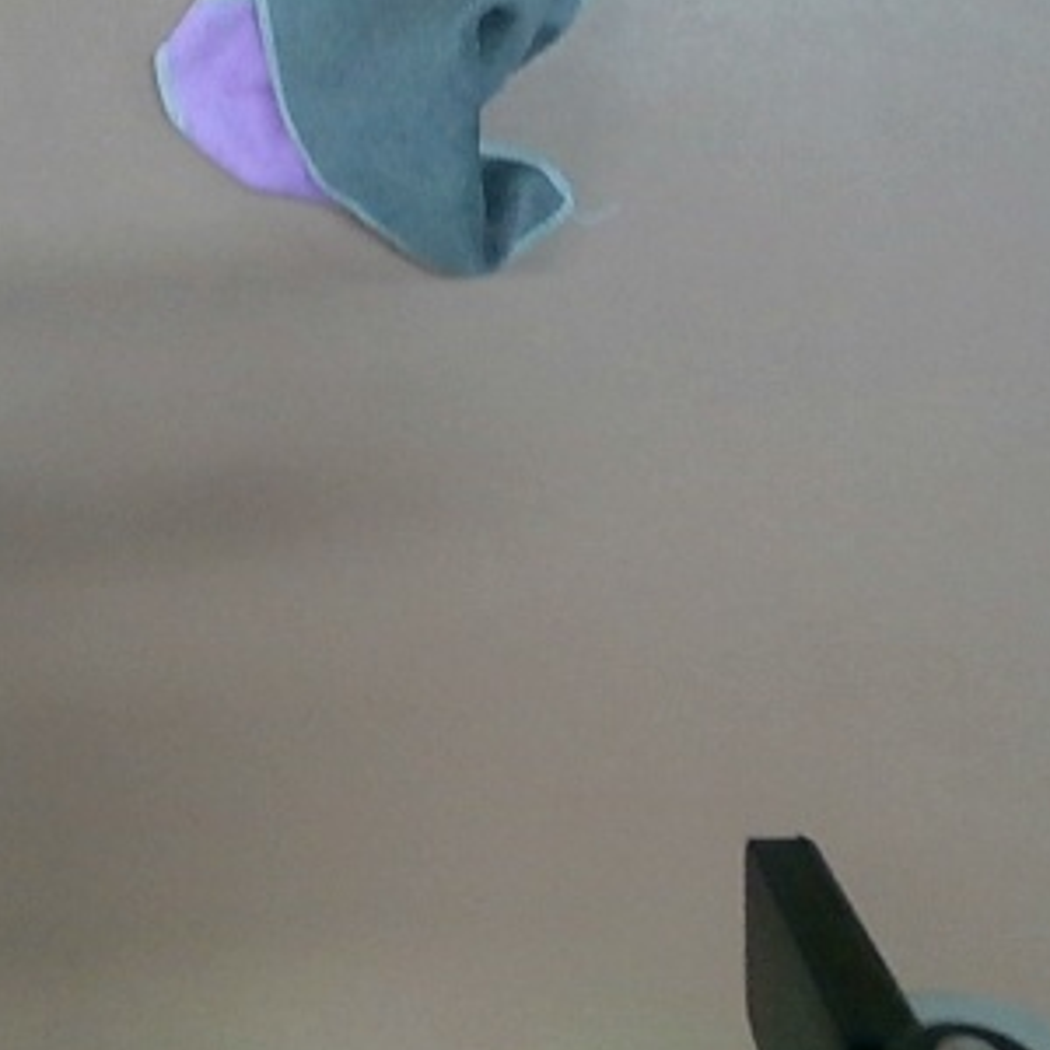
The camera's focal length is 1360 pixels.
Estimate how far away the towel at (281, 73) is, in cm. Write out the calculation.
Actual size: about 14.5 cm
Opposite edges: (155, 63), (493, 91)
Apparent size = sqrt((493 - 155)^2 + (91 - 63)^2) = 339 px
Distance = focal length * actual size / apparent size = 1360 * 14.5 / 339 = 58.2 cm
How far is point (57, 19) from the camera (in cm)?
57.6
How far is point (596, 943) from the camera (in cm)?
67.2
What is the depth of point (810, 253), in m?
0.595
